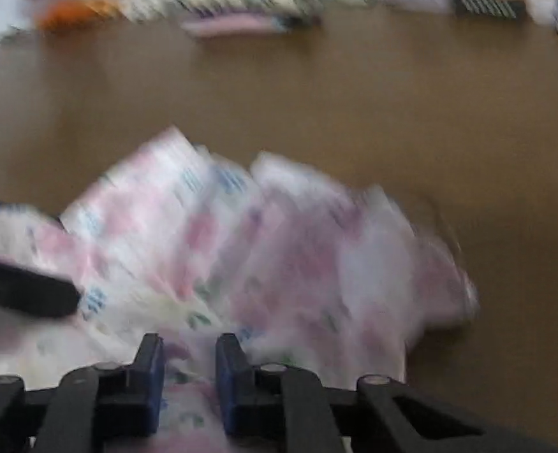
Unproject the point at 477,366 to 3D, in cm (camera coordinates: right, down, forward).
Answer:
(8.2, 5.4, 17.3)

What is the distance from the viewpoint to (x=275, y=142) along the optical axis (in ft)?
1.06

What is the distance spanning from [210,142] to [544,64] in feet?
1.07

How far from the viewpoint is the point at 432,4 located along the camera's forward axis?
55.8cm

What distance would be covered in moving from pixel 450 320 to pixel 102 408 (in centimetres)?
15.0

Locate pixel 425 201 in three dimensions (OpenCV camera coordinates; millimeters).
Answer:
(80, -14, 249)

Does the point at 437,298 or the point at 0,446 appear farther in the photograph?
the point at 437,298

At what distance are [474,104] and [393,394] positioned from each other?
30.6 centimetres

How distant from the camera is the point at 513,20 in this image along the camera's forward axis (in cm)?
49.1

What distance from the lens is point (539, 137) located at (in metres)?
0.28

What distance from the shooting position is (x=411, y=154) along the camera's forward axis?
0.944ft

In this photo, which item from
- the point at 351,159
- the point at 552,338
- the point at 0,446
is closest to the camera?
the point at 0,446

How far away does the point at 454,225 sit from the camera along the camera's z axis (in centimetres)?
23.3

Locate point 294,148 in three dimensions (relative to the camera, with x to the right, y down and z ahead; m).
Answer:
(0.011, -0.051, 0.312)

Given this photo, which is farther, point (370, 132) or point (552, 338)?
point (370, 132)

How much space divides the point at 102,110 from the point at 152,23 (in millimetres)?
320

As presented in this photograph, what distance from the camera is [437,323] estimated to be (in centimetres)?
18.8

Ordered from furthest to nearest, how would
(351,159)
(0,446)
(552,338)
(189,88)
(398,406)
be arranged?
1. (189,88)
2. (351,159)
3. (552,338)
4. (398,406)
5. (0,446)

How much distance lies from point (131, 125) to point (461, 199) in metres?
0.28

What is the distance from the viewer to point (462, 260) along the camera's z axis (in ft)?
0.70

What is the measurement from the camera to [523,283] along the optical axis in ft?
0.65

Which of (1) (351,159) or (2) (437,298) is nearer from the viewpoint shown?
(2) (437,298)

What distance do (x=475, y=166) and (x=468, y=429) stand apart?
225 millimetres
